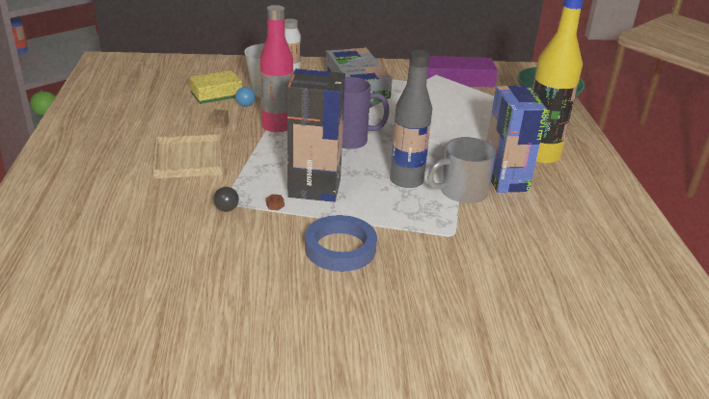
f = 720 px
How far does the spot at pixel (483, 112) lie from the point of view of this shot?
Approx. 1.41 m.
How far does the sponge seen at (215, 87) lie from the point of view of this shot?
Approx. 1.44 m.
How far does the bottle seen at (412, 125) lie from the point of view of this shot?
Approx. 1.15 m.
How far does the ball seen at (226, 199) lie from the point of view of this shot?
Approx. 1.11 m.
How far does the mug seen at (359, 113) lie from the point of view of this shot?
Approx. 1.28 m.
